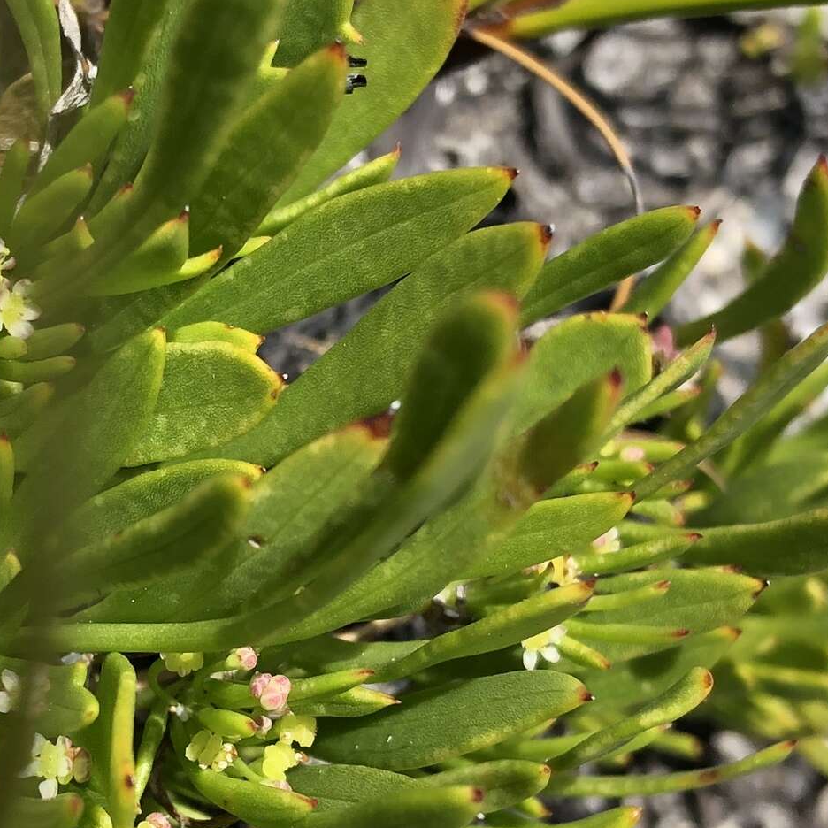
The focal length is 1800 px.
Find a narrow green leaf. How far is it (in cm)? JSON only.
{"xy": [344, 250], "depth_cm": 11.9}
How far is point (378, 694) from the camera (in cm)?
12.5
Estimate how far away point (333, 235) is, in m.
0.119
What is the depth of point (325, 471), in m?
0.098
